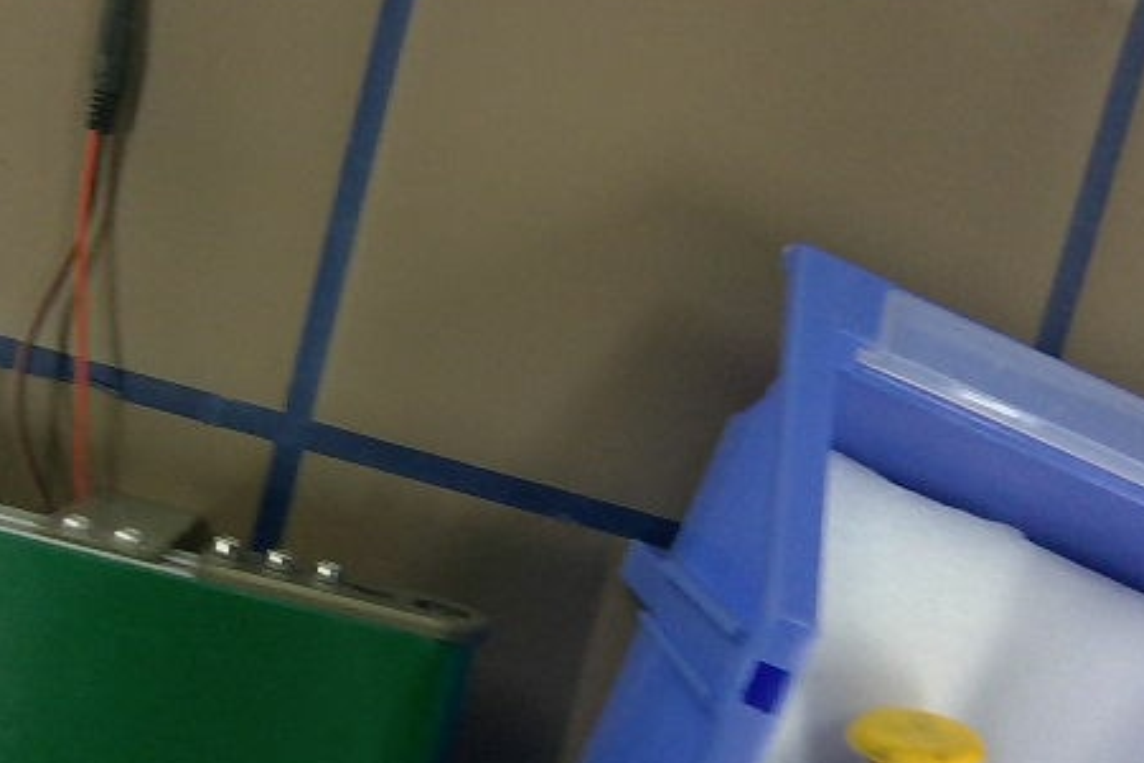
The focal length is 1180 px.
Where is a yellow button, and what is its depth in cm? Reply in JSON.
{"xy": [916, 746], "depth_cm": 34.6}
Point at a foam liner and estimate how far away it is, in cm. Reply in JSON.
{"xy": [1096, 662], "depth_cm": 37.4}
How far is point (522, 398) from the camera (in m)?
0.391
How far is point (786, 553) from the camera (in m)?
0.270
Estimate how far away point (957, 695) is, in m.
0.375
